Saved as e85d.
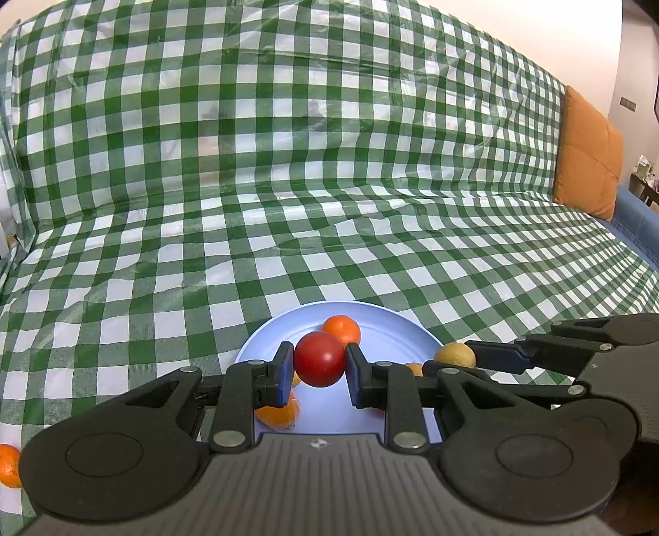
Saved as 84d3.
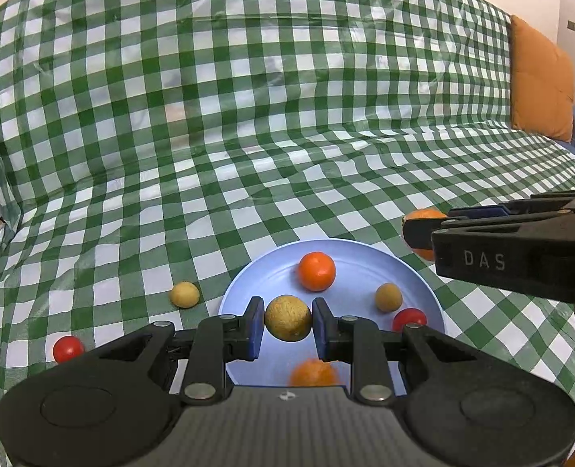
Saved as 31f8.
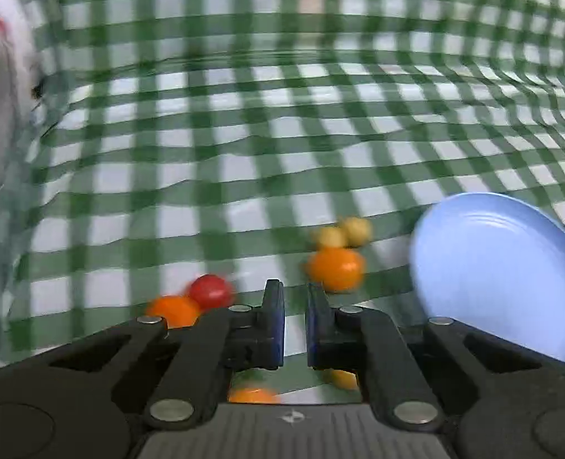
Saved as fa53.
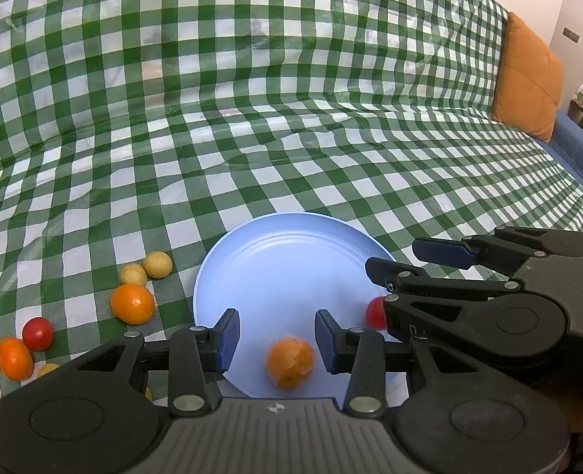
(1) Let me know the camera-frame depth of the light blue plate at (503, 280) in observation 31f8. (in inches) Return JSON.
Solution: {"answer_in": 13.3}
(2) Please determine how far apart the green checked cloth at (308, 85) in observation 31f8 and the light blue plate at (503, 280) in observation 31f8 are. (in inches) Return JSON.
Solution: {"answer_in": 12.8}
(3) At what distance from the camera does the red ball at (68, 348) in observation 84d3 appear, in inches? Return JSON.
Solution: {"answer_in": 7.9}
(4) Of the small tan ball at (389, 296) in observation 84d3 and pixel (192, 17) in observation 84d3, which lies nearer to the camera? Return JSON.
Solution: {"answer": "small tan ball at (389, 296) in observation 84d3"}
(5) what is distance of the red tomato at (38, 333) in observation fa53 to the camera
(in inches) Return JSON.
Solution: {"answer_in": 6.9}
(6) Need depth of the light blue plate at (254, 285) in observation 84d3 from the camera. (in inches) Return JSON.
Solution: {"answer_in": 11.1}
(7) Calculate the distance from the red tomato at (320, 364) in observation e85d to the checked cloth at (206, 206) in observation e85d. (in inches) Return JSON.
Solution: {"answer_in": 15.1}
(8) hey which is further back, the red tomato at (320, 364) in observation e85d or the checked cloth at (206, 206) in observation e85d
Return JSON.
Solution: {"answer": "checked cloth"}
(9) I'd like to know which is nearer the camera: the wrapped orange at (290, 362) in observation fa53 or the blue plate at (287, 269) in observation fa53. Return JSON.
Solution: {"answer": "wrapped orange"}
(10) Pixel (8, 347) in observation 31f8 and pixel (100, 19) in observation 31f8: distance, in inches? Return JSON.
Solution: {"answer_in": 15.0}
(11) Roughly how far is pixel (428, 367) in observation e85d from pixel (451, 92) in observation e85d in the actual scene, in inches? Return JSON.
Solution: {"answer_in": 24.0}
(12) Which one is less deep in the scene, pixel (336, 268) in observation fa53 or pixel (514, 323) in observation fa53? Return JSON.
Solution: {"answer": "pixel (514, 323) in observation fa53"}
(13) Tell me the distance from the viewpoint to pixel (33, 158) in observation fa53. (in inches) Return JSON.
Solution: {"answer_in": 13.1}
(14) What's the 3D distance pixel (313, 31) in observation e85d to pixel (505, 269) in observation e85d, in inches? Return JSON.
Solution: {"answer_in": 19.8}
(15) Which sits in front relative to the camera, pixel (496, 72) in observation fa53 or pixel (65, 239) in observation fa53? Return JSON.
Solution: {"answer": "pixel (65, 239) in observation fa53"}
